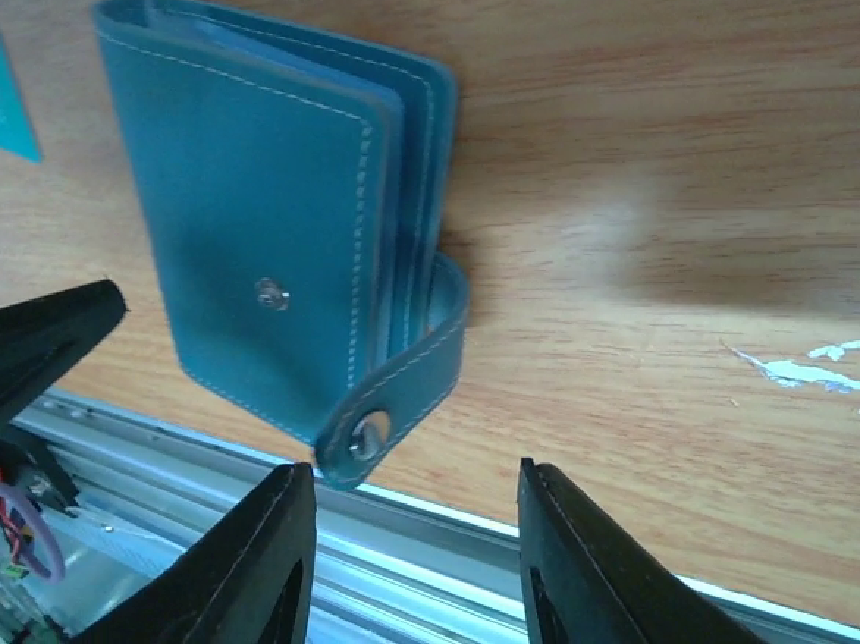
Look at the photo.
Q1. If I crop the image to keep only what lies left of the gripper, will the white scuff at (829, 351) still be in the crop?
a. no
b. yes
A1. a.

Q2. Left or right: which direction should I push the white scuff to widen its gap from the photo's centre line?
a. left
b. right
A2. b.

